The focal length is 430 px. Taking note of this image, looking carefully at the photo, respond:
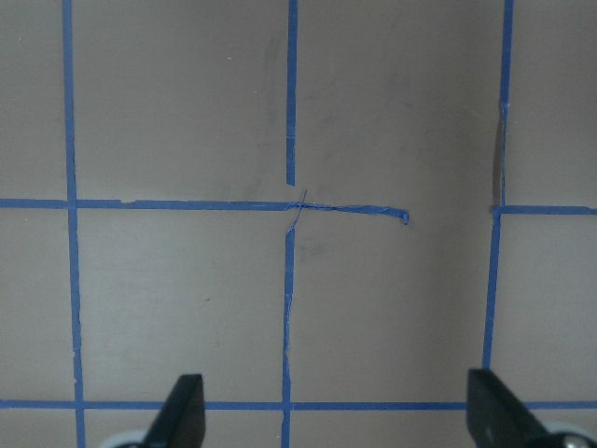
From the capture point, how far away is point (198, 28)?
466 millimetres

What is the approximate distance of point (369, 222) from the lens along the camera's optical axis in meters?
0.495

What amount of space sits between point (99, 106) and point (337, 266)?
0.318 meters

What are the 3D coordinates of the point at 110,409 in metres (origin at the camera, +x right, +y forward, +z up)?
(-0.225, 0.514, -0.219)

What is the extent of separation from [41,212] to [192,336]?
22.0cm

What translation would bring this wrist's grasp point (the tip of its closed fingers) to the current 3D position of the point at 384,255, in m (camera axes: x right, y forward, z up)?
(0.086, 0.339, 0.024)

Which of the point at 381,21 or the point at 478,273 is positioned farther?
the point at 478,273

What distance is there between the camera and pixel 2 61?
1.524 feet

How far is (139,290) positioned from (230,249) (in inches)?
4.56

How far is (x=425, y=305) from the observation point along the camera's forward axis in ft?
1.666

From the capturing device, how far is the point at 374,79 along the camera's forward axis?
47.7 centimetres

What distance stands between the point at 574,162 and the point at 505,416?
471 millimetres

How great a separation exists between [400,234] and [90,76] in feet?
1.262

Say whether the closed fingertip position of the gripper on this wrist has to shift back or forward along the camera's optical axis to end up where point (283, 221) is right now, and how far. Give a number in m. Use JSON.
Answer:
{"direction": "forward", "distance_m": 0.332}

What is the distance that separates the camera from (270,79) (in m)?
0.474

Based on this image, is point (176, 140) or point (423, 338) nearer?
point (176, 140)

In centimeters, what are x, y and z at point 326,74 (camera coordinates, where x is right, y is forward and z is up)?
(2.9, 47.5, 16.6)

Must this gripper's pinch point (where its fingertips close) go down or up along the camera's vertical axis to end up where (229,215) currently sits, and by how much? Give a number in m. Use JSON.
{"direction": "up", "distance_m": 0.070}

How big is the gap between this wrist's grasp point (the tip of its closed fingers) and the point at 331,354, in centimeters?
36.5

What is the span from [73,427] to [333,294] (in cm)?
35.0

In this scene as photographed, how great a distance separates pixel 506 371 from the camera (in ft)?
1.704

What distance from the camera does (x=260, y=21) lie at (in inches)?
18.37

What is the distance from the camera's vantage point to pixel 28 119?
473 millimetres

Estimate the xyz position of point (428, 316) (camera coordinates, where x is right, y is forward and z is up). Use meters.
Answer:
(0.152, 0.510, -0.107)
